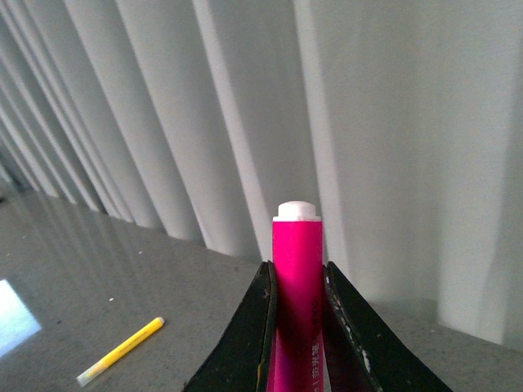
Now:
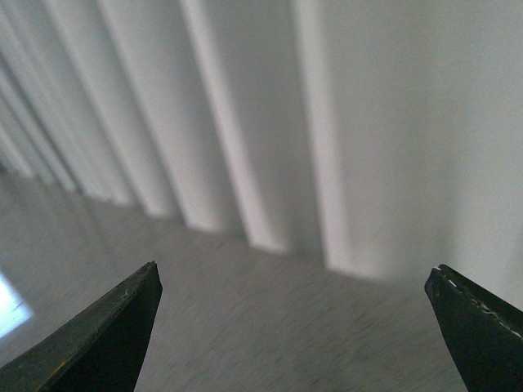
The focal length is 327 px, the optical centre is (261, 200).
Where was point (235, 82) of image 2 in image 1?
[254, 135]
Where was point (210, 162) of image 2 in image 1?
[229, 196]
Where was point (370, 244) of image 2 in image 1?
[371, 273]
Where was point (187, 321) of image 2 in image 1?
[209, 339]
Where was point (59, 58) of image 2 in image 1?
[95, 102]
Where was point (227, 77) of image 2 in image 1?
[247, 130]
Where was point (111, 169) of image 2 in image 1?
[136, 196]
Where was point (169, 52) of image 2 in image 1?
[196, 106]
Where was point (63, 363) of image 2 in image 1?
on the gripper
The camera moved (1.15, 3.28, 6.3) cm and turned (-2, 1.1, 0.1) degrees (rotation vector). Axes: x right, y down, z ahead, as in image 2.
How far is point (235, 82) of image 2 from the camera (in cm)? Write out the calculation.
Match in image 1: (254, 135)
Lens distortion: small
With the camera's turn undone = (254, 135) rotated by (2, -1.1, -0.1) degrees = (248, 123)
Shift in y = 123 - 82 = 41 px
Pixels from centre = 123 - 200 = -77 px
Depth = (focal length * move down - pixels from centre * move ahead) / shift = (327 * 3.28 - (-77) * 6.3) / 41 = (1072.56 - (-485.1)) / 41 = 1557.66 / 41 = 38.0 cm
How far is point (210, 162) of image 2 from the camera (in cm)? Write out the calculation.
Match in image 1: (229, 196)
Lens distortion: small
With the camera's turn undone = (229, 196) rotated by (2, -1.1, -0.1) degrees = (223, 185)
Shift in y = 185 - 162 = 23 px
Pixels from centre = 185 - 200 = -15 px
Depth = (focal length * move down - pixels from centre * move ahead) / shift = (327 * 3.28 - (-15) * 6.3) / 23 = (1072.56 - (-94.5)) / 23 = 1167.06 / 23 = 50.7 cm
